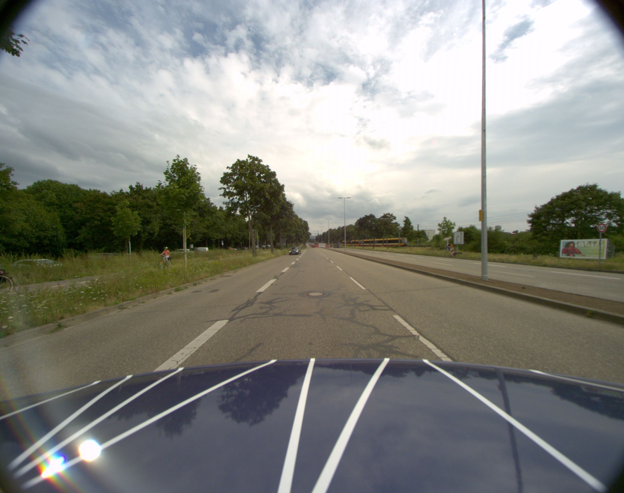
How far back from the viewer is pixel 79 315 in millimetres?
5290

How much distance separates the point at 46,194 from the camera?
206ft

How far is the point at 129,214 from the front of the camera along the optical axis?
1903 cm

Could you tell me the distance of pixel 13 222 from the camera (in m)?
19.9

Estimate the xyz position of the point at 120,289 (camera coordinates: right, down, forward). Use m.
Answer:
(-6.50, 1.36, 7.39)

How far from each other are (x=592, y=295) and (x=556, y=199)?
44095mm

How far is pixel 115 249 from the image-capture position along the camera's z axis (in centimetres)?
3648

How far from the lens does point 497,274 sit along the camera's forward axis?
1291cm

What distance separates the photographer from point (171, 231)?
45578 mm

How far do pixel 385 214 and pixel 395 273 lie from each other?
1700 inches

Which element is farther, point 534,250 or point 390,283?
point 534,250

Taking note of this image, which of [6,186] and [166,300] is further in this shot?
[6,186]

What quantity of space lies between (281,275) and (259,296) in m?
5.22

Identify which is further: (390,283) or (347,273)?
(347,273)

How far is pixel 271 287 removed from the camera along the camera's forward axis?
9123 millimetres

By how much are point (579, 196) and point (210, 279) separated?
52.7m

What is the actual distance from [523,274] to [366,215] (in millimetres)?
54685

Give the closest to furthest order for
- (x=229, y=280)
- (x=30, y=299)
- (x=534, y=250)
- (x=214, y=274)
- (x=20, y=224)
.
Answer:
(x=30, y=299) → (x=229, y=280) → (x=214, y=274) → (x=20, y=224) → (x=534, y=250)

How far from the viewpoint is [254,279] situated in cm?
1158

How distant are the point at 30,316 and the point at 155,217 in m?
32.1

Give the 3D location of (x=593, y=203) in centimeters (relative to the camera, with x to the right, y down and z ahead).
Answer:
(4124, -671, 3228)

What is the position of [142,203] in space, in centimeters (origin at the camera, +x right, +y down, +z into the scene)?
(-2416, -646, 3094)

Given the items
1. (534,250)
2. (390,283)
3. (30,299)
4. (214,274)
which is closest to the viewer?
(30,299)
